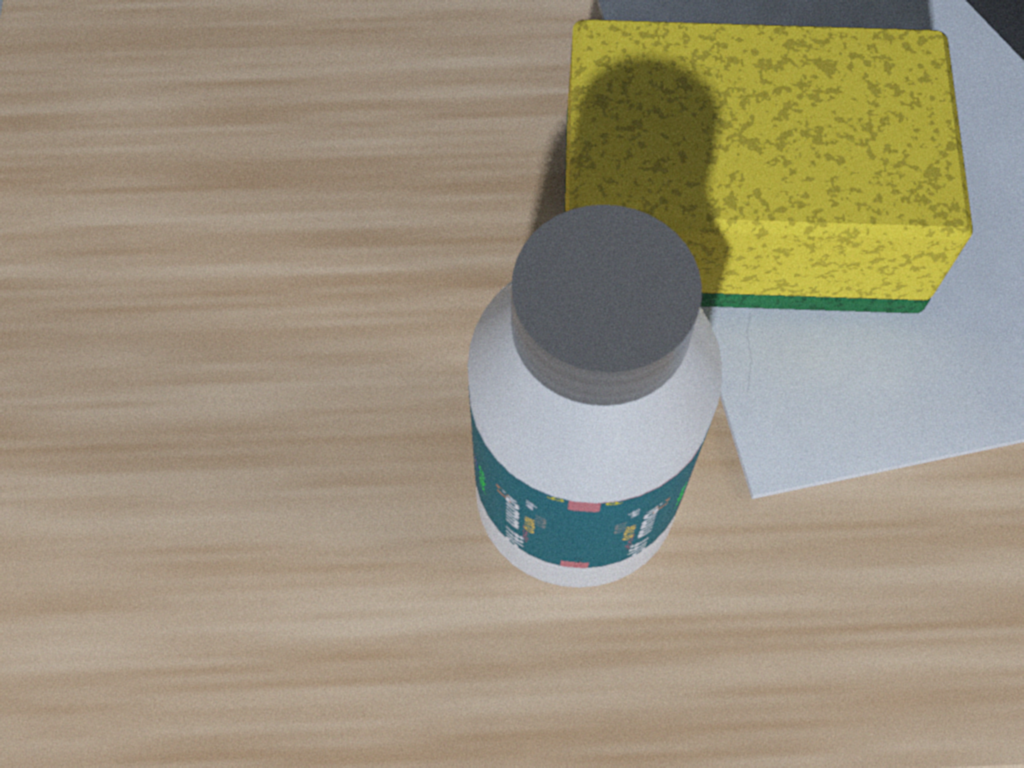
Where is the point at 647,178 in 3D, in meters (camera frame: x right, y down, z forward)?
(0.029, -0.044, 0.275)

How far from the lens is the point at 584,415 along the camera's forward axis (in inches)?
8.23

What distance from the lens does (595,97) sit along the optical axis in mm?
284

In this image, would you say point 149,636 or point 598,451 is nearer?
point 598,451

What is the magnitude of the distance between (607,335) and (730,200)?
0.088 meters

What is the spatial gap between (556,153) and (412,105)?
0.040m

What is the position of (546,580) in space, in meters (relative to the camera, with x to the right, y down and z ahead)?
(0.007, 0.043, 0.278)

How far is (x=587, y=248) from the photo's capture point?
0.669 ft

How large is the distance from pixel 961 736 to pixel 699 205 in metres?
0.124

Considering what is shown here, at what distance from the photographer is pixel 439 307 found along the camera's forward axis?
30.6 centimetres

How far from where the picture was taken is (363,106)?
0.331 m

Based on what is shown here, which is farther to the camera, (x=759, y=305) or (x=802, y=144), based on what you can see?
(x=759, y=305)

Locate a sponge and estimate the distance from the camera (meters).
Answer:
(777, 155), 0.278 meters

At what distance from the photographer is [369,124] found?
12.92 inches

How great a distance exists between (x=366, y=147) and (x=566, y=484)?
13.9cm

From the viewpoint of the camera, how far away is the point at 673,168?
277 mm

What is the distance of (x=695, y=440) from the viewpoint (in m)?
0.221
